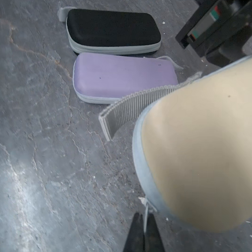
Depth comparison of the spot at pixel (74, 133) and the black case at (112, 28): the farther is the black case at (112, 28).
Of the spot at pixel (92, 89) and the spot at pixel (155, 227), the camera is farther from the spot at pixel (92, 89).
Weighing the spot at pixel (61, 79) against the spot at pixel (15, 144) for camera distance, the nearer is the spot at pixel (15, 144).
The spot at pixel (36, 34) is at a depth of 305 mm.
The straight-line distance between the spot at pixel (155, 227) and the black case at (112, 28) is 304 mm.
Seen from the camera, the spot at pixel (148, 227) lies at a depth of 79 mm.
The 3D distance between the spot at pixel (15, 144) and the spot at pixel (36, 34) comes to 187 mm.
